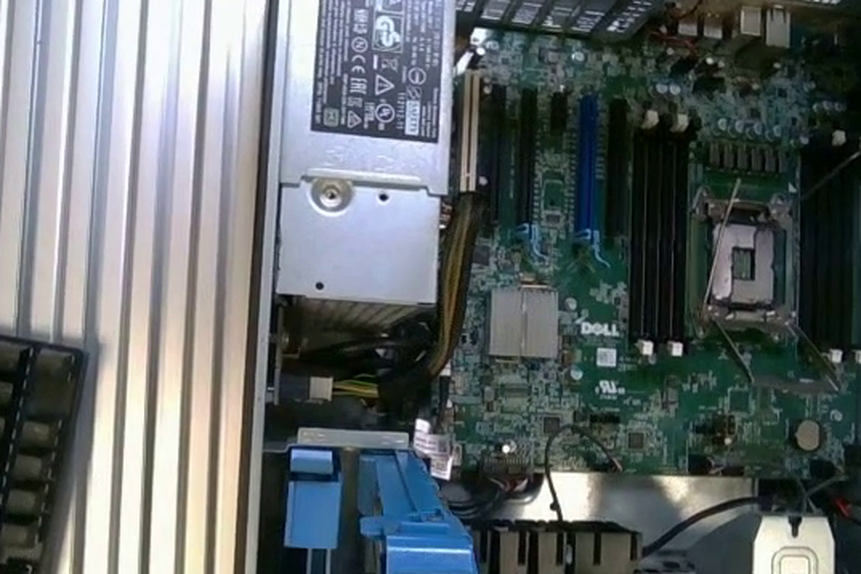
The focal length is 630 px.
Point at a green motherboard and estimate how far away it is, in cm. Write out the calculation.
Location: (720, 395)
Edge pixels: (650, 472), (676, 47)
Size in the image = √((676 − 650)² + (472 − 47)²) = 426 px
Physical size ≈ 28.1 cm
Depth = focal length × physical size ÷ size in the image = 630 × 28.1 ÷ 426 = 41.6 cm
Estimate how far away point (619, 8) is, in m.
0.381
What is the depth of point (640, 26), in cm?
39.9
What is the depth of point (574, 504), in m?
0.408
